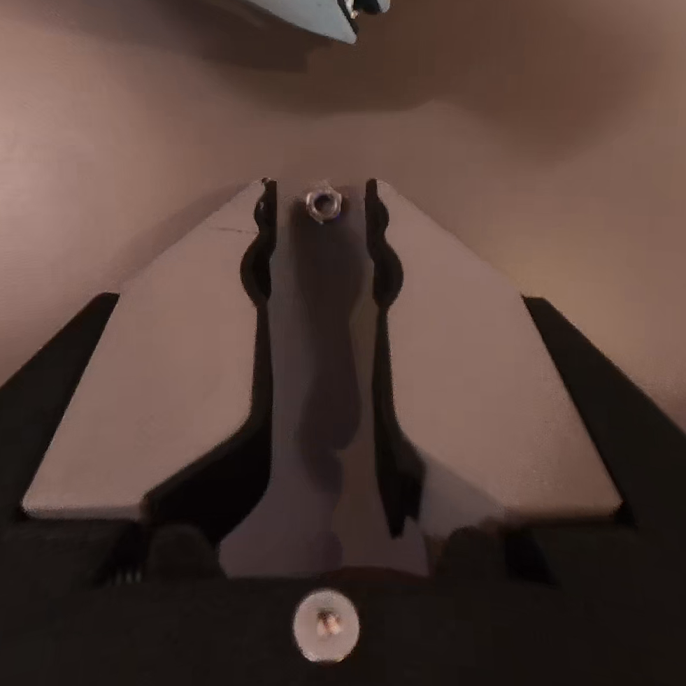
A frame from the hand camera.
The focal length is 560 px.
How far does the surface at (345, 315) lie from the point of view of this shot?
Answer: Somewhere near 164 mm.
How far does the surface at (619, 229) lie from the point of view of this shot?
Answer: Somewhere near 167 mm.
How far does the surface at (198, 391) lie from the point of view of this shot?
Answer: Somewhere near 79 mm.
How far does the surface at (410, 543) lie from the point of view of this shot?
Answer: Somewhere near 171 mm.
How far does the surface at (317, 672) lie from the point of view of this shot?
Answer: Somewhere near 53 mm.
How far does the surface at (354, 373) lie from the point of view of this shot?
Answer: Somewhere near 166 mm.
